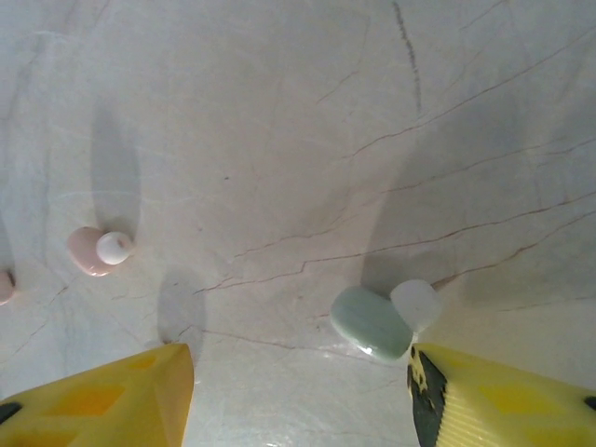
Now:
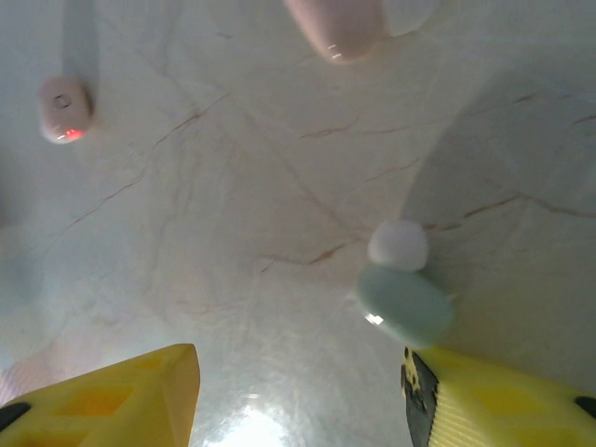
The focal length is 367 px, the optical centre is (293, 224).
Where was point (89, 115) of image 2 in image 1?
[13, 286]
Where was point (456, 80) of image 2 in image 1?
[154, 277]
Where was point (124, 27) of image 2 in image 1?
[22, 241]
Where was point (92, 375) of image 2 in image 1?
on the gripper
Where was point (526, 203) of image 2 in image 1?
[194, 329]
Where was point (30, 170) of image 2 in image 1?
out of view
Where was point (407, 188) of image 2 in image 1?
[156, 324]
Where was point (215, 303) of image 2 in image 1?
hidden
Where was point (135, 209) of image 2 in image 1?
[48, 340]
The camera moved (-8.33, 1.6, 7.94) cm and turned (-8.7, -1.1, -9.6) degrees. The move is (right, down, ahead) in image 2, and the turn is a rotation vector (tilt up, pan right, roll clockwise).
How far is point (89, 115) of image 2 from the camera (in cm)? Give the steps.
Match in image 1: (13, 286)
Lens distortion: small
Corrected for the turn = (13, 286) rotated by (8.7, 1.1, 9.6) degrees = (23, 184)
Disparity in y = 184 - 115 = 69 px
Pixels from centre = 184 - 224 = -40 px
Depth = (focal length · move down - pixels from centre · move ahead) / disparity = (367 · 1.6 - (-40) · 7.94) / 69 = (587.2 - (-317.6)) / 69 = 904.8 / 69 = 13.1 cm
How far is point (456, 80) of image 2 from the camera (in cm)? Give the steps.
Match in image 1: (154, 277)
Lens distortion: small
Corrected for the turn = (154, 277) rotated by (8.7, 1.1, 9.6) degrees = (161, 198)
Disparity in x = 161 - 456 = -295 px
Pixels from centre = 161 - 293 = -132 px
Depth = (focal length · move right - pixels from centre · move ahead) / disparity = (367 · (-8.33) - (-132) · 7.94) / (-295) = (-3057.11 - (-1048.08)) / (-295) = -2009.03 / (-295) = 6.8 cm
